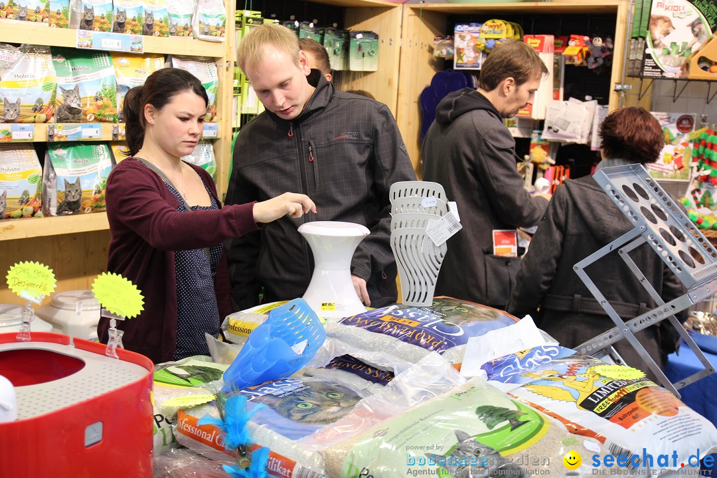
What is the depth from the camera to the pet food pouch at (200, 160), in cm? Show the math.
Opposite edges: (183, 157), (215, 179)
Real span across the view ≈ 19.4 cm
Apparent span = √((215 − 183)² + (179 − 157)²) = 39 px
Focal length ≈ 690 px
Depth = focal length × real span ÷ apparent span = 690 × 19.4 ÷ 39 = 343.2 cm
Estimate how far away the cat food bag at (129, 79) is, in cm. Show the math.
Opposite edges: (121, 53), (121, 122)
Real span across the view ≈ 30.7 cm
Apparent span = 122 − 53 = 69 px
Depth = focal length × real span ÷ apparent span = 690 × 30.7 ÷ 69 = 307.0 cm
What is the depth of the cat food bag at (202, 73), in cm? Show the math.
Opposite edges: (172, 56), (215, 121)
Real span across the view ≈ 37.8 cm
Apparent span = √((215 − 172)² + (121 − 56)²) = 78 px
Depth = focal length × real span ÷ apparent span = 690 × 37.8 ÷ 78 = 334.4 cm
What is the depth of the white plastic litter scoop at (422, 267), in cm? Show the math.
Opposite edges: (418, 228), (418, 307)
Real span across the view ≈ 19.6 cm
Apparent span = 307 − 228 = 79 px
Depth = focal length × real span ÷ apparent span = 690 × 19.6 ÷ 79 = 171.2 cm
